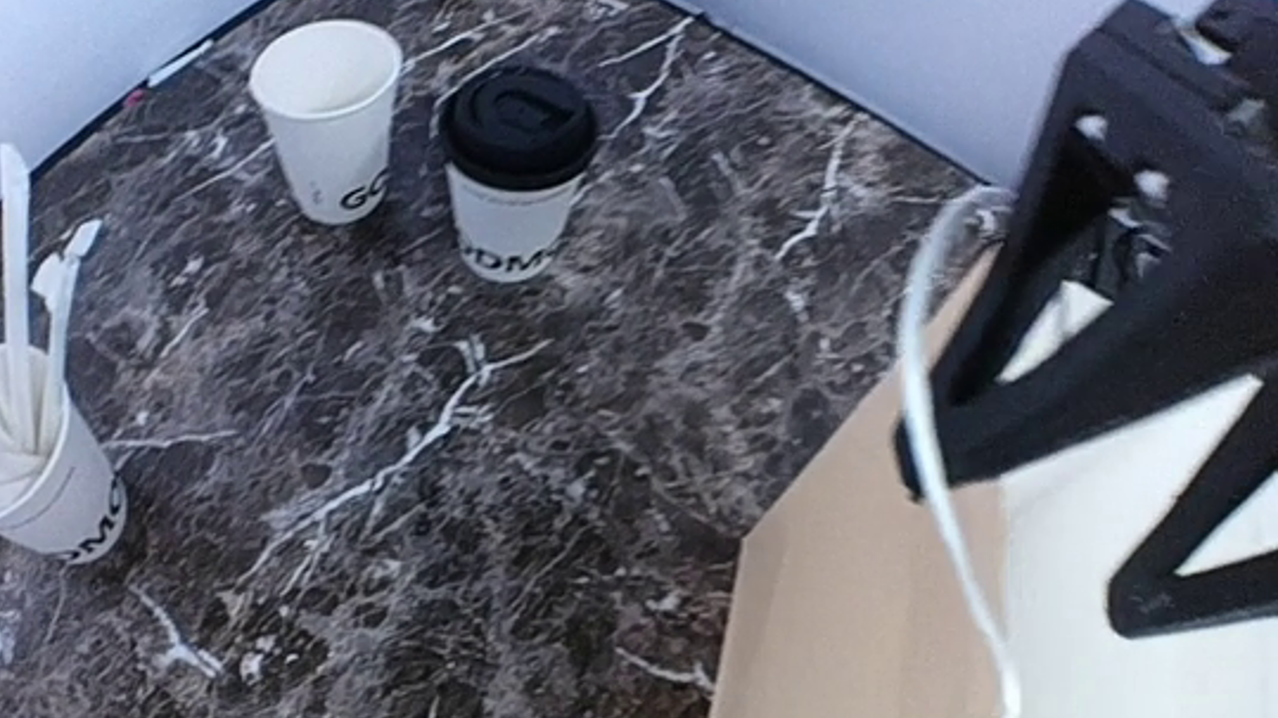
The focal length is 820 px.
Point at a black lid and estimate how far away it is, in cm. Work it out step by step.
Pixel: (518, 126)
Edges: (442, 118), (593, 139)
Span in the image = √((593 − 442)² + (139 − 118)²) = 152 px
Physical span ≈ 8.2 cm
Distance from the camera = focal length × physical span ÷ span in the image = 820 × 8.2 ÷ 152 = 44.2 cm
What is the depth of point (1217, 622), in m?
0.14
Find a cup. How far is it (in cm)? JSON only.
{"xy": [323, 81], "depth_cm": 43.1}
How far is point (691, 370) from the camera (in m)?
0.50
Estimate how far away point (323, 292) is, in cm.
46.6
